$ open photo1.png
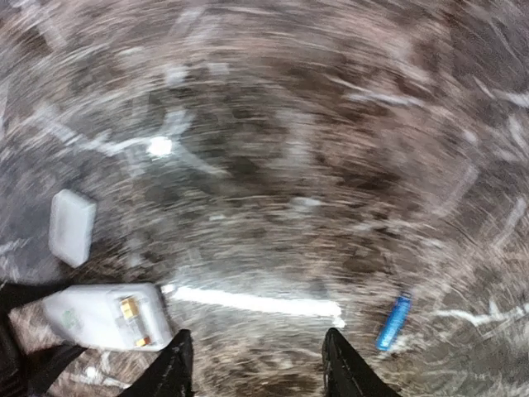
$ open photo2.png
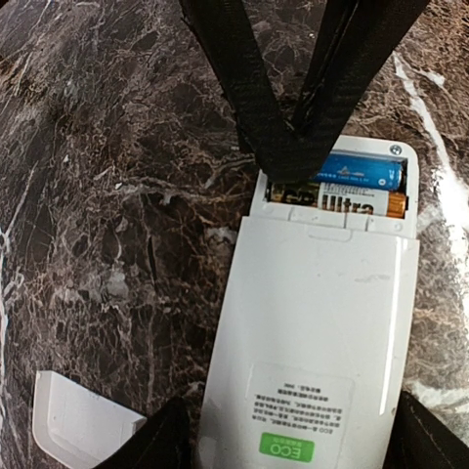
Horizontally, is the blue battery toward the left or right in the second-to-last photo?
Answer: right
